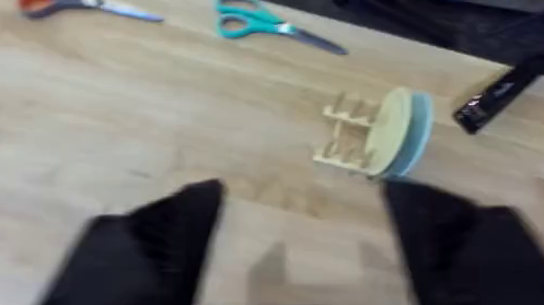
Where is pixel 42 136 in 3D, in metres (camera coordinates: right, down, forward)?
(-0.290, -0.021, 0.529)

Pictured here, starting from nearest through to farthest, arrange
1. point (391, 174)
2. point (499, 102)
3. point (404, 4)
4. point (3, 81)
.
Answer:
1. point (391, 174)
2. point (499, 102)
3. point (3, 81)
4. point (404, 4)

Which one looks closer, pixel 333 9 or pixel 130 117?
pixel 130 117

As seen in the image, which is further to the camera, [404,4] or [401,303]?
[404,4]

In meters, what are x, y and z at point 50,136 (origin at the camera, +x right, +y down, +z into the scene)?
(-0.280, -0.021, 0.530)

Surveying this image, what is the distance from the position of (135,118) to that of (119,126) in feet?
0.070

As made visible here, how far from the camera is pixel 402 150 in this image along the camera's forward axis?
463 mm

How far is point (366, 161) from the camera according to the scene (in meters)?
0.527

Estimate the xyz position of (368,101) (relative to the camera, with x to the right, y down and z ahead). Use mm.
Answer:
(139, -74, 571)

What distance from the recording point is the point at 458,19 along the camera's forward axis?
1814 millimetres

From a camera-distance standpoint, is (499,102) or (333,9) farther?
(333,9)

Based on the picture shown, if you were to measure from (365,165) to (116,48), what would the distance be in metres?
0.382

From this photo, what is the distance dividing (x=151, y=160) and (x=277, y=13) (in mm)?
291

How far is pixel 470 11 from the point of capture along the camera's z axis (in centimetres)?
183.8

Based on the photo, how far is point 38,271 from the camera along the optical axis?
471mm

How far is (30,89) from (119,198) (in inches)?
7.78

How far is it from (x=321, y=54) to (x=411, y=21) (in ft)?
4.523

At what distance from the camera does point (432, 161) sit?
54.3 cm

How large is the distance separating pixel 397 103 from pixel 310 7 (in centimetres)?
150.5

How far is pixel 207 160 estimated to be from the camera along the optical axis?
1.733 feet

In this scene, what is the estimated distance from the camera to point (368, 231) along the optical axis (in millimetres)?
504

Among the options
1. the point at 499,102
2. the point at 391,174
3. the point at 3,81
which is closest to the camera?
the point at 391,174

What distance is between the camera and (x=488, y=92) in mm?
522
